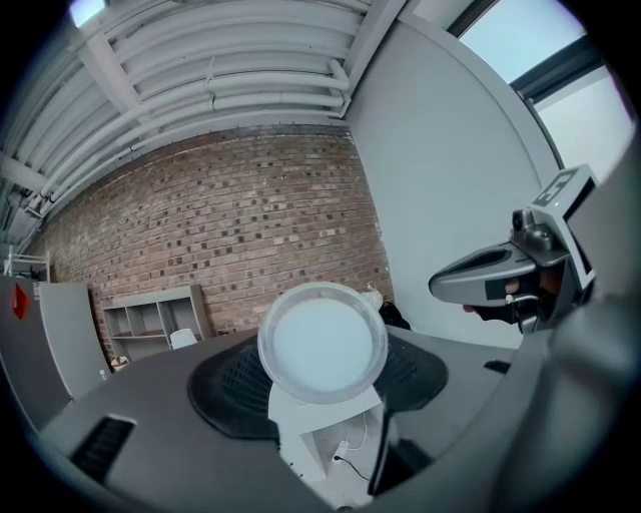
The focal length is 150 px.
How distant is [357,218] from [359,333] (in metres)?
1.15

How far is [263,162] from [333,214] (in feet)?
2.14

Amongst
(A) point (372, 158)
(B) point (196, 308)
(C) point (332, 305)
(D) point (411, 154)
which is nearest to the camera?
(C) point (332, 305)

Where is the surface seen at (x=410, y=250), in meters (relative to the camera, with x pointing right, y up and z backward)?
(0.635, 0.020, -0.976)

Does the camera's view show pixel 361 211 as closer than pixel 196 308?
No

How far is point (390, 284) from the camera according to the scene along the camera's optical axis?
1.16m

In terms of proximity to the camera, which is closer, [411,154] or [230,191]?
[411,154]

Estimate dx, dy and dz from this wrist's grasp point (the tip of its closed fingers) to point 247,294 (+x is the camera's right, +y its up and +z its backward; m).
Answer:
(-0.462, -0.201, -0.776)

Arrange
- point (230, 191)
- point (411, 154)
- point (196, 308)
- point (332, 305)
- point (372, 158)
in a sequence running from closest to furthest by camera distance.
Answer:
1. point (332, 305)
2. point (196, 308)
3. point (411, 154)
4. point (230, 191)
5. point (372, 158)

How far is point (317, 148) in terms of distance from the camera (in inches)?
44.05

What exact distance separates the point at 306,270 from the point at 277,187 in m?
0.61

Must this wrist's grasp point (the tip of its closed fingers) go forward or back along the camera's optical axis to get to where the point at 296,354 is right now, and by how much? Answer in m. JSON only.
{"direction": "back", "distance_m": 0.046}

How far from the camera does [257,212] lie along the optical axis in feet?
3.12

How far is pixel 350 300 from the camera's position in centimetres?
7.7

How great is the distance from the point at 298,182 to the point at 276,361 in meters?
1.15

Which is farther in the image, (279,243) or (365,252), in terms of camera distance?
(365,252)

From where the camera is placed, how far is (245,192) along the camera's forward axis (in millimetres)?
939

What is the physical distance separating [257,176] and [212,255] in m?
0.63

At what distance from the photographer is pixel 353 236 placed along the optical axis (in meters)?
1.11

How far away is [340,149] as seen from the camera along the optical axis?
1.17 metres

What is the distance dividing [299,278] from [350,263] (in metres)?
0.38

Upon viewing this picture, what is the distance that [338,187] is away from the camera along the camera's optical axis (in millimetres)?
1124

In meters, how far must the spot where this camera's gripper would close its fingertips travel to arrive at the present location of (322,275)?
0.92

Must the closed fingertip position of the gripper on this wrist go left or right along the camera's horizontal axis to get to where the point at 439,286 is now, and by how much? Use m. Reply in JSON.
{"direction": "right", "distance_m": 0.109}

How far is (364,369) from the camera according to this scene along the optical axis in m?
0.06

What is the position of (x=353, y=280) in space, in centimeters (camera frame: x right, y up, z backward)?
(24.1, -19.2, -108.0)

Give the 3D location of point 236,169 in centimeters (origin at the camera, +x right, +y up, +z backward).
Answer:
(-60.1, 60.9, -93.5)
